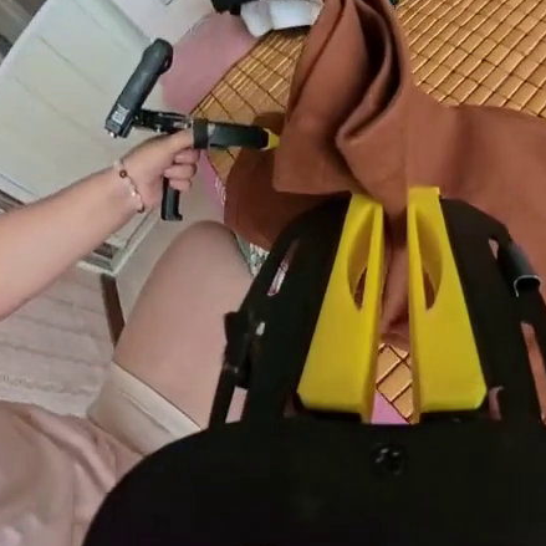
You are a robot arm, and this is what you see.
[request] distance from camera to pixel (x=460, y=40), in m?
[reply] I'd say 0.314 meters.
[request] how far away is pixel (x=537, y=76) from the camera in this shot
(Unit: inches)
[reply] Approximately 9.8 inches.
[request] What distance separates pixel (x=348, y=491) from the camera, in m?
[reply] 0.048 meters or so.
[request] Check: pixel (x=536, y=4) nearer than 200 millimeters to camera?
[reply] no
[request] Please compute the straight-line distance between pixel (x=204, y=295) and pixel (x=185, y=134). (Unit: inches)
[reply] Roughly 6.9 inches.
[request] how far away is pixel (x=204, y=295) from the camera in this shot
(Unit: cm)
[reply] Maybe 40.7 centimeters.
